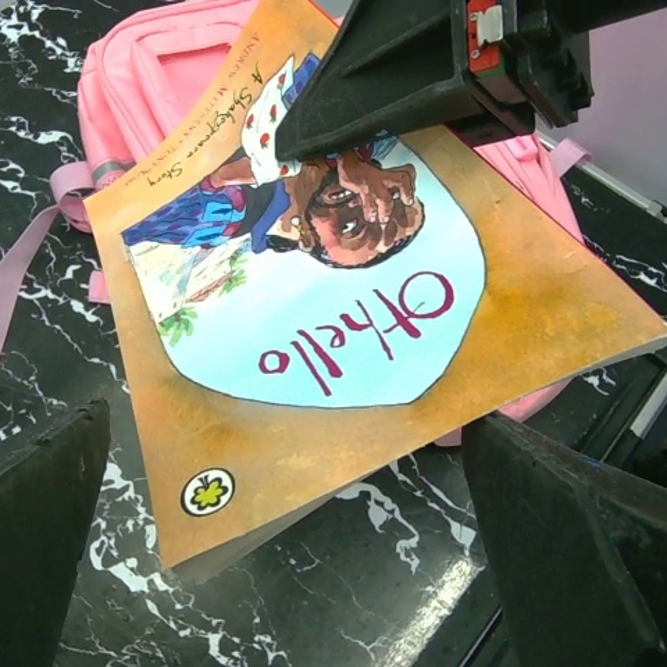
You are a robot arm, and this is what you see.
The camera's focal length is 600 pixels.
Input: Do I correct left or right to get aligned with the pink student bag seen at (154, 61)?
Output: Left.
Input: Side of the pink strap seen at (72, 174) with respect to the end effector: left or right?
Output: Left.
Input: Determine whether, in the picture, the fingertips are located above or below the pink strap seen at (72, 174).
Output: Below.
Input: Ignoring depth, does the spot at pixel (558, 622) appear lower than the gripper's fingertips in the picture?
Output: Yes.
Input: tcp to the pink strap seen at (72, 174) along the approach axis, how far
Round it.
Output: 0.33 m.
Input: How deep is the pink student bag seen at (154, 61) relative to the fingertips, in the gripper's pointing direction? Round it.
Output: 0.40 m.
